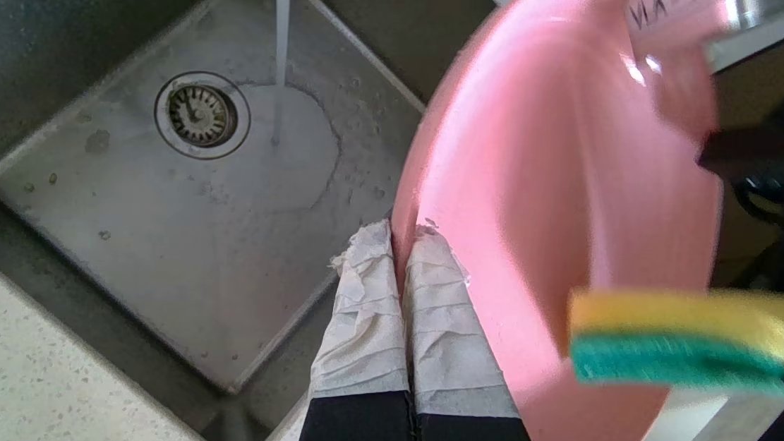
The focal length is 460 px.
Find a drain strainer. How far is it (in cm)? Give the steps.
Position in the image: (202, 111)
Edge pixels: (155, 115), (249, 115)
Span in pixels = 249 - 155 = 94 px
True span ~ 11.6 cm
Depth = focal length * true span / span in pixels = 460 * 11.6 / 94 = 56.8 cm
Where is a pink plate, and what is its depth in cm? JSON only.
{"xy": [562, 189], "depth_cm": 21.8}
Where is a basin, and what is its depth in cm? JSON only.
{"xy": [167, 224], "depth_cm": 56.3}
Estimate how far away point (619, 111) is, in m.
0.22
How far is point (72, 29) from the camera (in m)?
0.47
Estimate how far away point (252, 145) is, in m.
0.61
